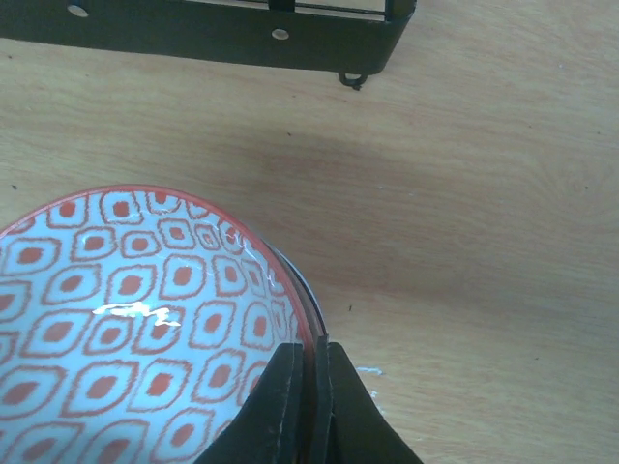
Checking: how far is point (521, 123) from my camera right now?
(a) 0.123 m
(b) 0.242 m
(b)
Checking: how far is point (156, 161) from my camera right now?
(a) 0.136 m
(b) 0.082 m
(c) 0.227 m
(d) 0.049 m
(c)
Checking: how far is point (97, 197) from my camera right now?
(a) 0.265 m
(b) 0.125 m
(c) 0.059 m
(b)
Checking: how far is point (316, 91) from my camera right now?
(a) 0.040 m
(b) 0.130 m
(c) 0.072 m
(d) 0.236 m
(d)
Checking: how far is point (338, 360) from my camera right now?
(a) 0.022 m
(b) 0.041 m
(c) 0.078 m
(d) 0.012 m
(c)
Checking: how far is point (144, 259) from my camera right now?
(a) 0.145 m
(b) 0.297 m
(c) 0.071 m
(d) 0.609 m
(a)
